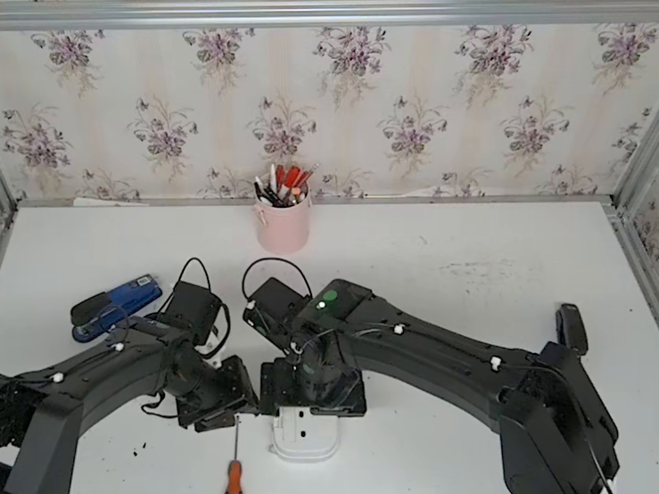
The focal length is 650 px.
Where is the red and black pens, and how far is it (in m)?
(285, 188), 1.111 m
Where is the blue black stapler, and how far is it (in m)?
(94, 310), 1.018 m
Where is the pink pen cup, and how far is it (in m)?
(285, 230), 1.148 m
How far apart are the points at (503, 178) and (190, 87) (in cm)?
61.1
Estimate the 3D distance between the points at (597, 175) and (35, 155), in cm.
105.3
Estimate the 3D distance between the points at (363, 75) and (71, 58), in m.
0.474
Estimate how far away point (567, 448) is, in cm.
52.3
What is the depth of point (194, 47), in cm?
104.0
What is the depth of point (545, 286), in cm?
112.8
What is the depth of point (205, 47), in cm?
104.2
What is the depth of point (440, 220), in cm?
124.8
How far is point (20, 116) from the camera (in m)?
1.117
